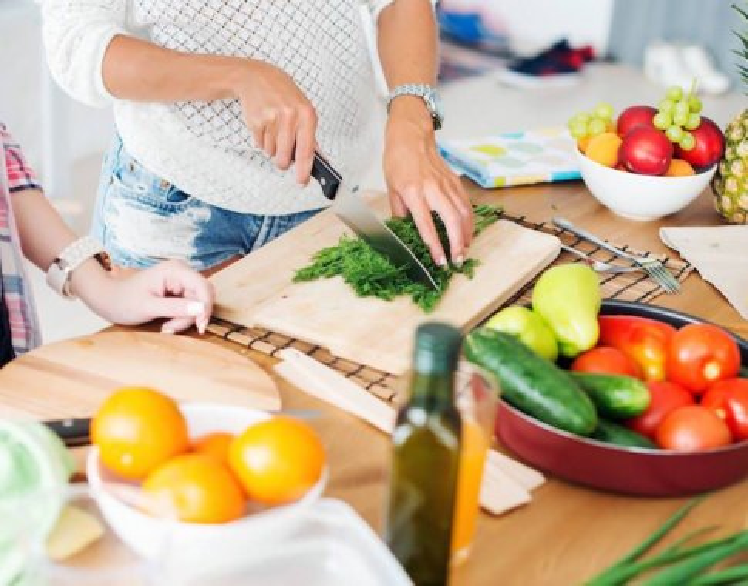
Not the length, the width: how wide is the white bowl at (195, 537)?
That'd be about 0.5 feet.

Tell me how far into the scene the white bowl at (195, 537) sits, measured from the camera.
Estimated at 3.8 feet.

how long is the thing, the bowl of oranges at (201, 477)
Looks like 0.5 feet.

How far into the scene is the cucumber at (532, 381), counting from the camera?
4.4 feet, roughly.

